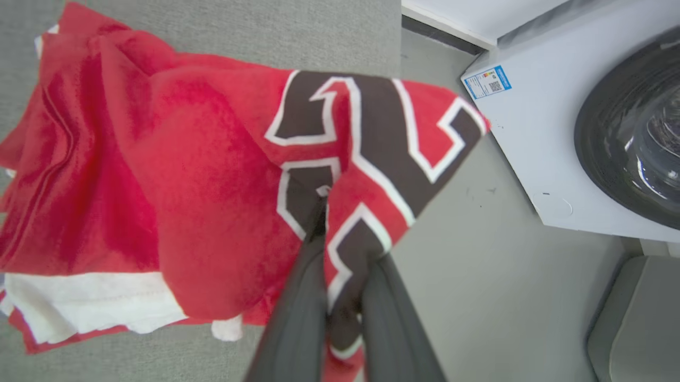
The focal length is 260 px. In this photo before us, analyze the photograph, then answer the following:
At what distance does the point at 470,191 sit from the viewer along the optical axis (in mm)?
855

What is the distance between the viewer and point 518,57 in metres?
0.603

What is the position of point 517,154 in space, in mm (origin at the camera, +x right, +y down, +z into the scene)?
(574, -104, 819)

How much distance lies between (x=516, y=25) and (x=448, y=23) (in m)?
0.169

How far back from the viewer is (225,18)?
0.558 ft

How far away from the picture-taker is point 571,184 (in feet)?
2.463

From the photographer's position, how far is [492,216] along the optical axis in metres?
0.898

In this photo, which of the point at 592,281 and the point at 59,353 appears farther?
the point at 592,281

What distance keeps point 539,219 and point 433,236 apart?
537 millimetres

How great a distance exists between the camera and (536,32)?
0.576 meters

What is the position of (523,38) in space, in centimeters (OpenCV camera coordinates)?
(44.6, -35.8, 60.7)

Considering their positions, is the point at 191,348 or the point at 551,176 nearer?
the point at 191,348

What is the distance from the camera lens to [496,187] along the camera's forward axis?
2.962 ft

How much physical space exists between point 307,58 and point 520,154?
85.7 cm

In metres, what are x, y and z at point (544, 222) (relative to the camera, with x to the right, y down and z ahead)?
(0.780, 0.135, 0.958)

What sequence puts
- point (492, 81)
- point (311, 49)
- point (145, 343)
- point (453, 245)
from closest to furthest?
1. point (145, 343)
2. point (311, 49)
3. point (492, 81)
4. point (453, 245)

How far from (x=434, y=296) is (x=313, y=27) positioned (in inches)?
32.45

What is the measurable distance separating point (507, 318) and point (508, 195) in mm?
439

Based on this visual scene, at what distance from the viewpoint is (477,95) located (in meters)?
0.758

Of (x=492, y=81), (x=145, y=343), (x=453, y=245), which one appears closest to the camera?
(x=145, y=343)

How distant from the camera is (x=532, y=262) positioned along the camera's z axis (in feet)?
3.247

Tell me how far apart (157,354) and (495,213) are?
1001 mm

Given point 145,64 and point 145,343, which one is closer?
point 145,64
